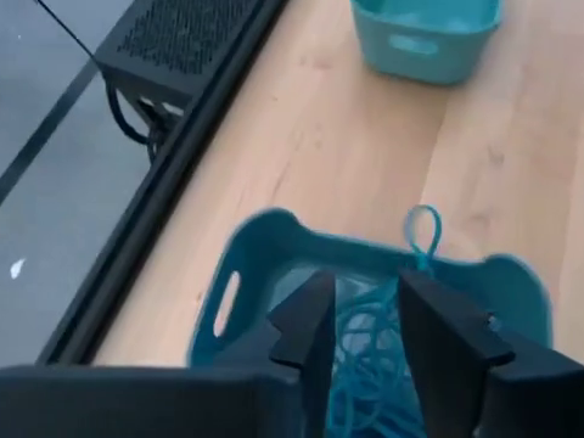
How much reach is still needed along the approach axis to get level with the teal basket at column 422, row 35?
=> 186 mm
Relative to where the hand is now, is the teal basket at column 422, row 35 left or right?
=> right
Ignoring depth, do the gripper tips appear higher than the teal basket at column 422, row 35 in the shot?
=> no
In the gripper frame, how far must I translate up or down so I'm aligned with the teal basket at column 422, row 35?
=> up: 83 mm
